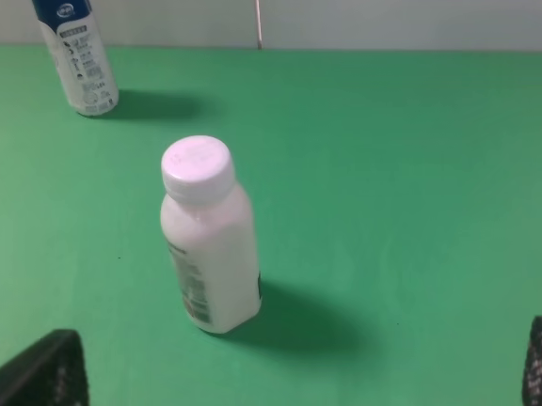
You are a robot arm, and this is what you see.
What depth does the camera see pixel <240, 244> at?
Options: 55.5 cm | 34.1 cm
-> 34.1 cm
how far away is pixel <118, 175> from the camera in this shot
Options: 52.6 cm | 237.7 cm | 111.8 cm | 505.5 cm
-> 52.6 cm
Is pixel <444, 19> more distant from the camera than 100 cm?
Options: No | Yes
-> No
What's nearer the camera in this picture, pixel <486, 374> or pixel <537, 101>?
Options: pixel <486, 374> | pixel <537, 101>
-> pixel <486, 374>
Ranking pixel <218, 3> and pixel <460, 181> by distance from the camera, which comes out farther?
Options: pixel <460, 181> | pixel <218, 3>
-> pixel <218, 3>
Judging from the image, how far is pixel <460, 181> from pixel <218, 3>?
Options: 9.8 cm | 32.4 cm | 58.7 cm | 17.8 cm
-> 32.4 cm
